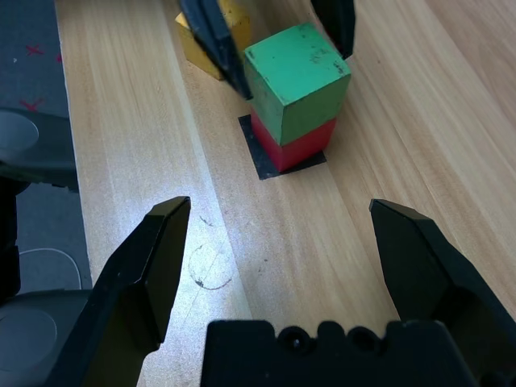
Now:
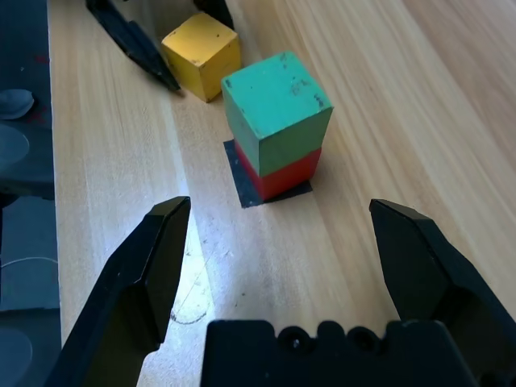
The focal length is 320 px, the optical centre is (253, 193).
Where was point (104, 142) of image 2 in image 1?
[121, 121]
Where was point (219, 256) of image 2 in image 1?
[241, 226]
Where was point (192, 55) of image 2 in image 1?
hidden
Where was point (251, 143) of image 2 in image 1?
[274, 111]
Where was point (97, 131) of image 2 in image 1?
[114, 111]
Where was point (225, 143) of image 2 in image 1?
[240, 118]
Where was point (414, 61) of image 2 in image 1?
[420, 34]
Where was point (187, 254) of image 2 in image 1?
[209, 225]
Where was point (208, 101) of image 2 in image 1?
[221, 78]
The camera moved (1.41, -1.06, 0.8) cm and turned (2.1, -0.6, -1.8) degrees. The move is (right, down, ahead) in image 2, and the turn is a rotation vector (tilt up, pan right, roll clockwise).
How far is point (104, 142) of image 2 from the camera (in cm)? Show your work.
In image 1: (121, 121)
Lens distortion: small
With the camera's turn undone = (121, 121) rotated by (-2.1, 0.6, 1.8) degrees = (128, 130)
Shift in x = 128 - 104 = 24 px
Pixels from centre = 128 - 253 = -125 px
Depth = (focal length * move right - pixels from centre * move ahead) / shift = (320 * 1.41 - (-125) * 0.8) / 24 = (451.2 - (-100)) / 24 = 551.2 / 24 = 23.0 cm
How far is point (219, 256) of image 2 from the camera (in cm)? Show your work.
In image 1: (241, 226)
Lens distortion: small
With the camera's turn undone = (241, 226) rotated by (-2.1, 0.6, 1.8) degrees = (243, 238)
Shift in x = 243 - 219 = 24 px
Pixels from centre = 243 - 253 = -10 px
Depth = (focal length * move right - pixels from centre * move ahead) / shift = (320 * 1.41 - (-10) * 0.8) / 24 = (451.2 - (-8)) / 24 = 459.2 / 24 = 19.1 cm
